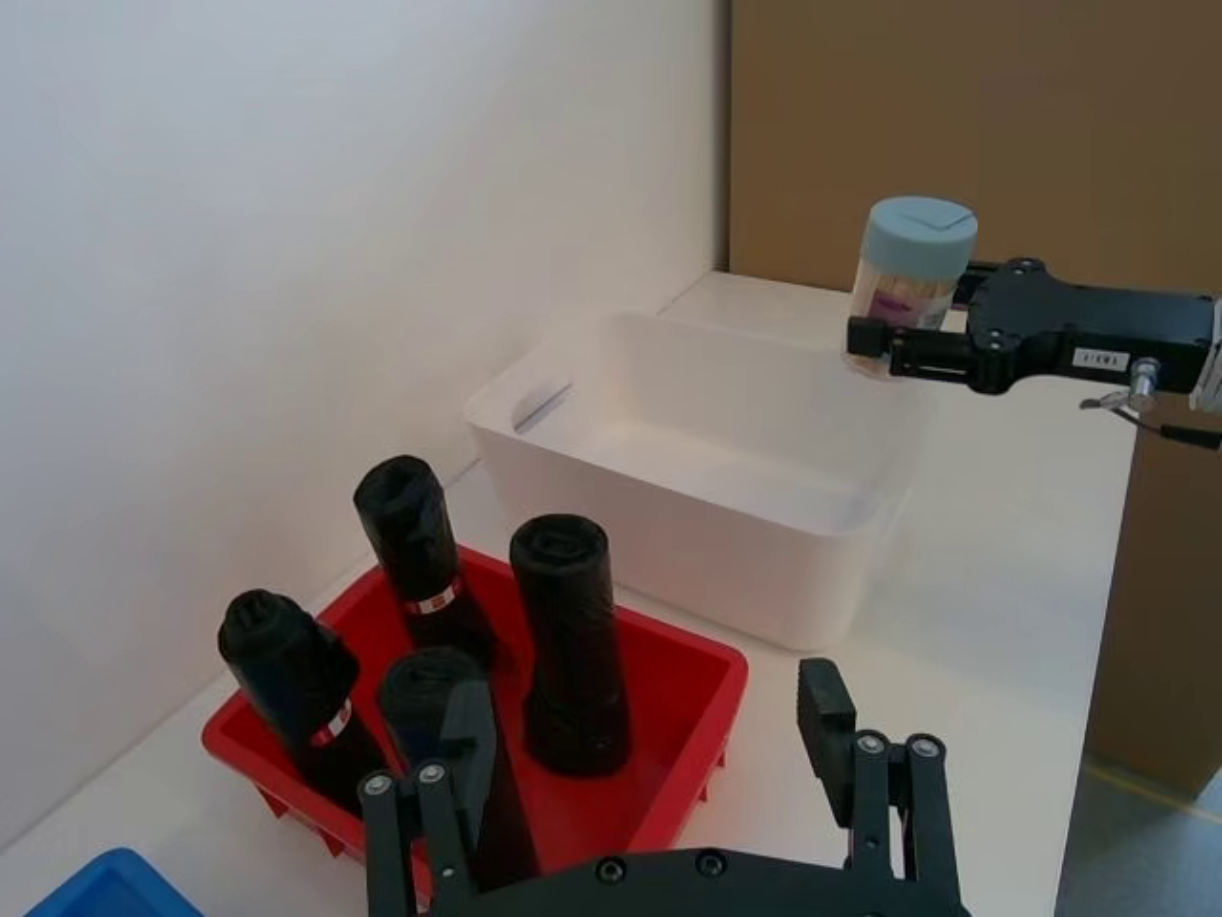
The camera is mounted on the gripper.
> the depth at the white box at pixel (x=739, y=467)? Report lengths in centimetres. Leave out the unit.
64.0
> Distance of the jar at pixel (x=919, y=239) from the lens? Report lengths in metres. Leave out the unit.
0.347
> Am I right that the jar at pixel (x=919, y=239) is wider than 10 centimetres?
no
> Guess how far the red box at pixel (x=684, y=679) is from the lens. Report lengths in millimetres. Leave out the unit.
422
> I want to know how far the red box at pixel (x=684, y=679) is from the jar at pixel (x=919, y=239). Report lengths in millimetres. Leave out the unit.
259
